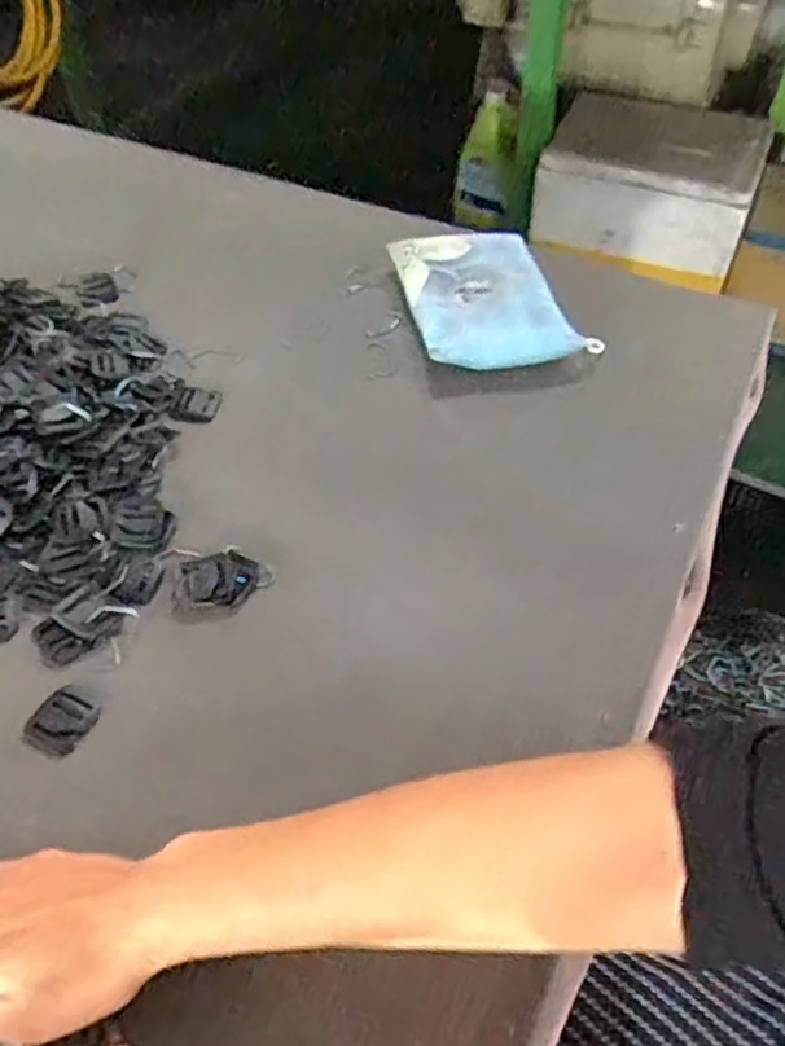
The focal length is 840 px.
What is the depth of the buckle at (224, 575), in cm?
50.0
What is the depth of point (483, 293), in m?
0.648
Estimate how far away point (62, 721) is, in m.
0.442
